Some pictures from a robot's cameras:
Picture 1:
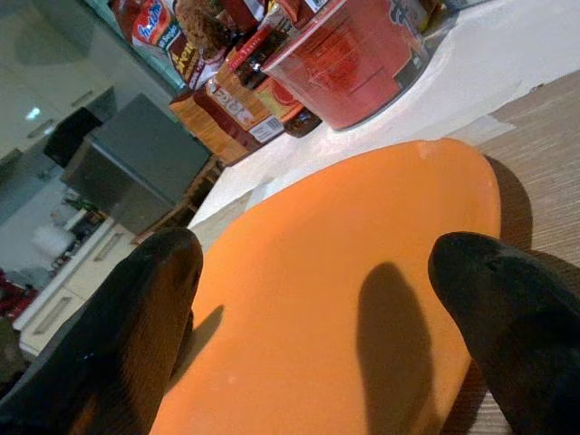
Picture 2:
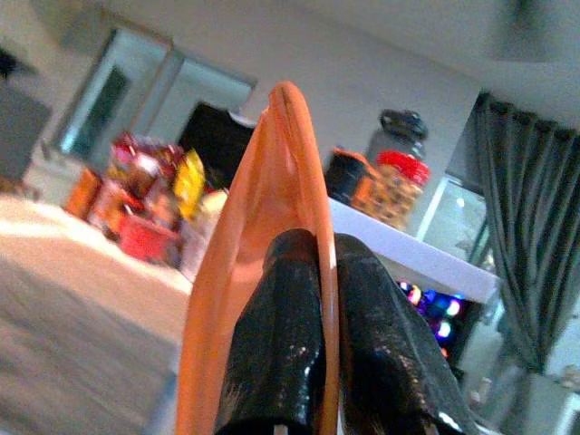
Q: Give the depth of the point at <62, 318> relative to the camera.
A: Seen from the camera, the point at <62, 318> lies at a depth of 42.0 cm.
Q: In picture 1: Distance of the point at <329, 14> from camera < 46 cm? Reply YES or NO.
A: YES.
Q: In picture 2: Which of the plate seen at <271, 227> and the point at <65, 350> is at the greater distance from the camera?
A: Between the plate seen at <271, 227> and the point at <65, 350>, the more distant from the lens is the point at <65, 350>.
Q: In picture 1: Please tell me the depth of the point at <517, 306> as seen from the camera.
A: The depth of the point at <517, 306> is 6.7 cm.
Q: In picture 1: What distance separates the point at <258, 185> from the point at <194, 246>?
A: Going straight from the point at <258, 185> to the point at <194, 246> covers 30.6 cm.
